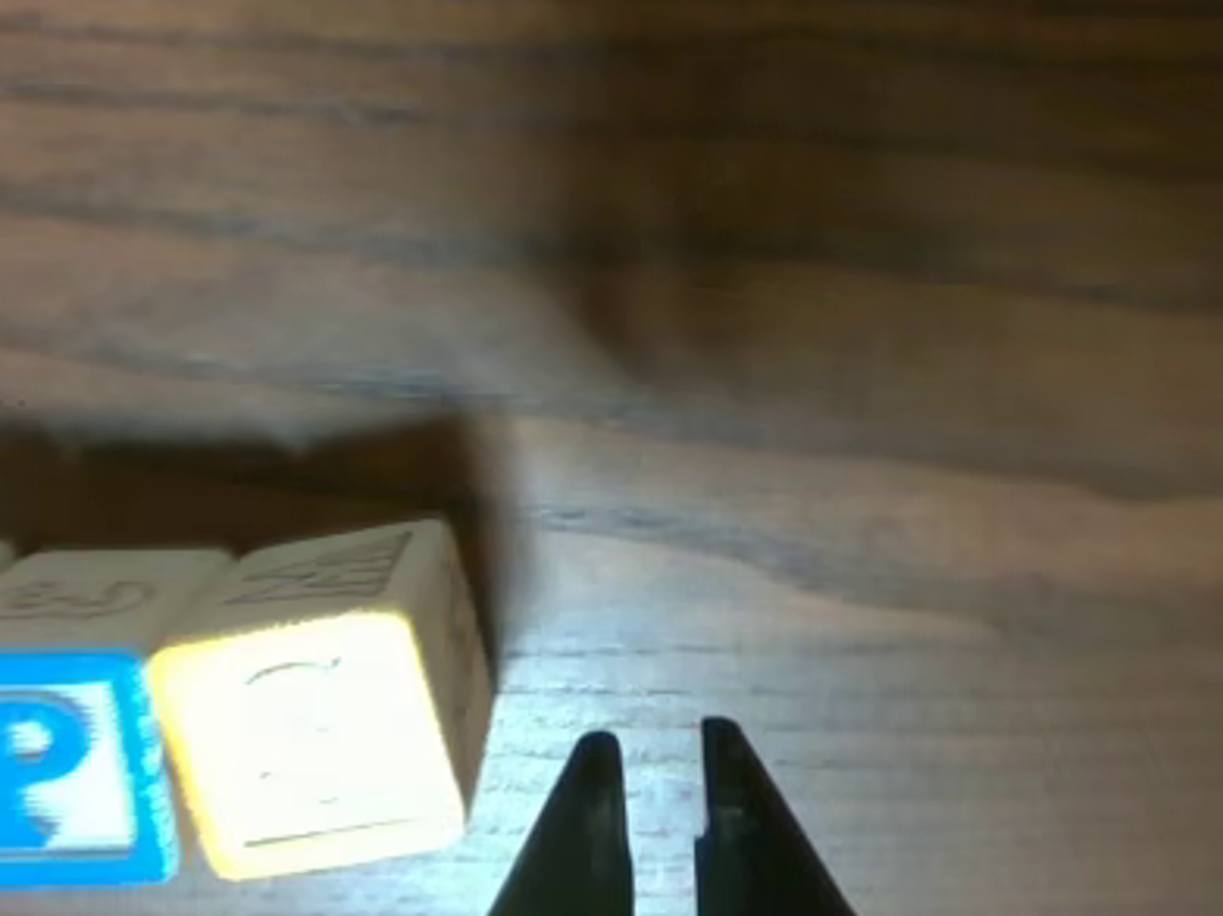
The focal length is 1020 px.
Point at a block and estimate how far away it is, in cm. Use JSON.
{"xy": [317, 679], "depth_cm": 11.0}
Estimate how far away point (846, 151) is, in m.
0.126
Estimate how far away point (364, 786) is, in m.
0.114
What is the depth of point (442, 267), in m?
0.129
